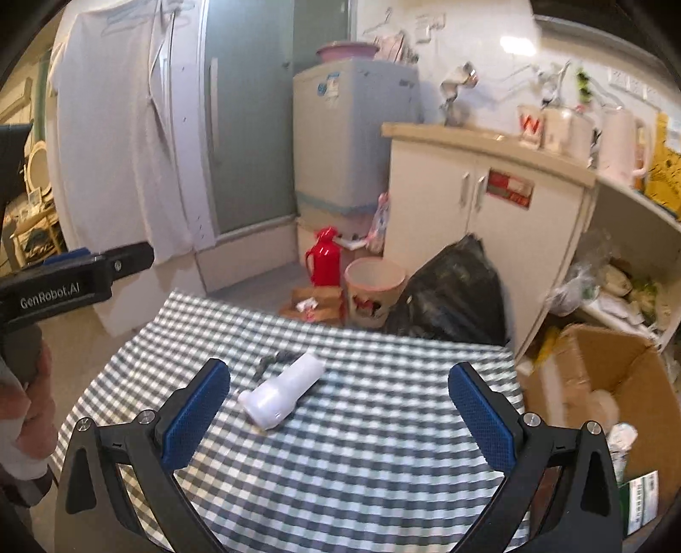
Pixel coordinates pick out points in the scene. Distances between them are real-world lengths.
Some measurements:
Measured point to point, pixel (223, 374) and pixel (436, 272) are 77.6 centimeters apart.
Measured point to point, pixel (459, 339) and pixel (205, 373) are 75.1 centimeters apart.
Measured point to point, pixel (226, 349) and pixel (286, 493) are 21.2 centimeters apart.
